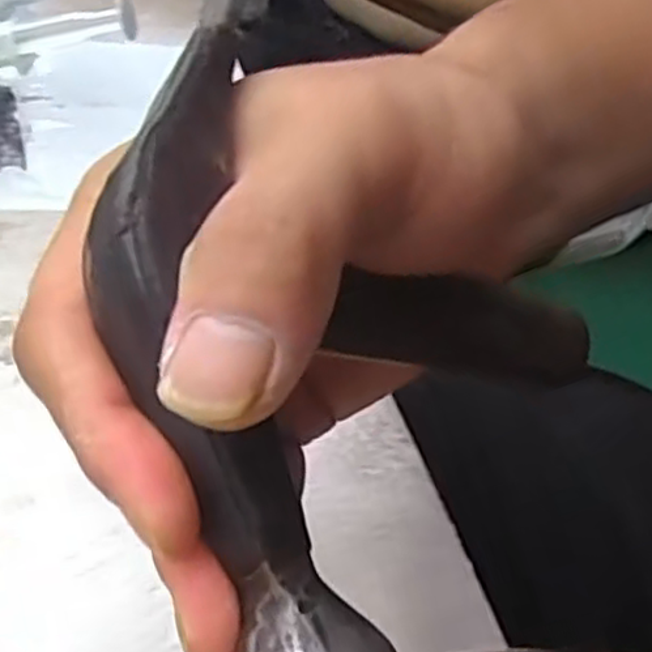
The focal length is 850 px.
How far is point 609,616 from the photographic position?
39.8 centimetres

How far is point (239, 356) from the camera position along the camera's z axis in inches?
5.05

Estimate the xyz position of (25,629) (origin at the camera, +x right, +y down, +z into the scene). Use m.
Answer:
(-0.083, 0.083, 0.218)

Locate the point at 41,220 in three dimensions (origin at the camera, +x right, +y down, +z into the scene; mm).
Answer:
(-123, -46, 359)

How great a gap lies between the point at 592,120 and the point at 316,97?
0.110 metres

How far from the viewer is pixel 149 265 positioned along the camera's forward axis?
0.140m

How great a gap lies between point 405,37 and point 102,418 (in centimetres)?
74.7

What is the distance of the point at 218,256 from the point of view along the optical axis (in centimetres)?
13.4

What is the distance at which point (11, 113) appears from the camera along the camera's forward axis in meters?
0.419

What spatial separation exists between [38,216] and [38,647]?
0.204 meters

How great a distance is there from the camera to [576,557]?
418mm

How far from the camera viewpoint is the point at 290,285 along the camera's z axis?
0.133 metres

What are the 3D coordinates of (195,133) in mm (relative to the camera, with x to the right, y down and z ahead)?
(-24, -35, 158)

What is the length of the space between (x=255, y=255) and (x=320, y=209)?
1.3cm

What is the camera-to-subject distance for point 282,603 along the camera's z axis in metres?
0.141

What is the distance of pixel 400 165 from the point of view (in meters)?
0.157

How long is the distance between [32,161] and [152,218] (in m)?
0.282
